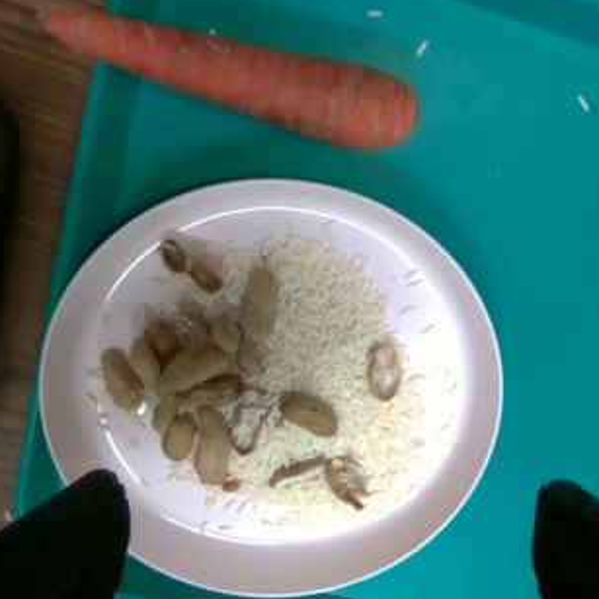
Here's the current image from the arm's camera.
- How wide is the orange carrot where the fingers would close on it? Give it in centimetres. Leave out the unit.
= 2.1
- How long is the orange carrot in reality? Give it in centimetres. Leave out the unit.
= 12.7
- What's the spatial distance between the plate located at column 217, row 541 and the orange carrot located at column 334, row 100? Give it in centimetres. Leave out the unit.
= 20.1
